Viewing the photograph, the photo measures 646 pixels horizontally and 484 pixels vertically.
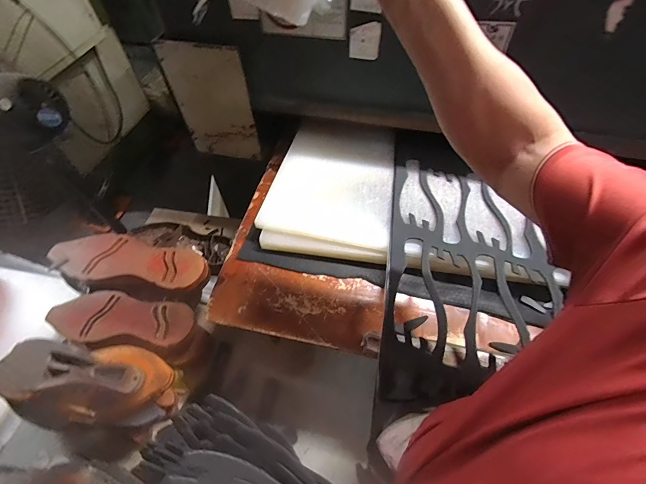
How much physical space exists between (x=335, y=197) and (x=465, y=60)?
1.128 feet

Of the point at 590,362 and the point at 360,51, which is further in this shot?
the point at 360,51

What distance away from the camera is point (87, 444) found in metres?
0.629

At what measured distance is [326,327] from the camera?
1.776 ft

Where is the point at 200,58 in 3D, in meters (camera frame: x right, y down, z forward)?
(-0.234, -0.349, 0.628)

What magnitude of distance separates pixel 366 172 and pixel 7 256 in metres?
1.421

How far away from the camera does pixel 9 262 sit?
1.223 m

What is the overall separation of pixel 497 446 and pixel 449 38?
37.2 cm

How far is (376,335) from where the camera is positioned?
0.508 m

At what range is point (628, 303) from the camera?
233 millimetres

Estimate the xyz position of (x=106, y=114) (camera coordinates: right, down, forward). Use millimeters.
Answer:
(-1113, -656, 1697)

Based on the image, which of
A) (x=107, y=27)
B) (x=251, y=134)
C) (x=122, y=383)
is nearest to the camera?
(x=122, y=383)

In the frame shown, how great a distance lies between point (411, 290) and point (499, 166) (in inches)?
10.52

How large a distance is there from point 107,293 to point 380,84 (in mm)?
659

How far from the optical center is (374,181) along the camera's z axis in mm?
650

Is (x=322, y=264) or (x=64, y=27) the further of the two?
(x=64, y=27)

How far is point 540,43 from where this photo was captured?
56.8 centimetres

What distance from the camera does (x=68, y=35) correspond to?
1.315 m

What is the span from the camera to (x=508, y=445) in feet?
0.863

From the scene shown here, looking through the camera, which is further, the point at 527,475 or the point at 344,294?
the point at 344,294

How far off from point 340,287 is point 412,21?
39.5 centimetres

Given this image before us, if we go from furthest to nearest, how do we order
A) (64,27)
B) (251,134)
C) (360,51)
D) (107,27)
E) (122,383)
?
1. (107,27)
2. (64,27)
3. (251,134)
4. (360,51)
5. (122,383)

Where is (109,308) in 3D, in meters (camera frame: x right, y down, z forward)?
(-0.410, 0.127, 0.633)
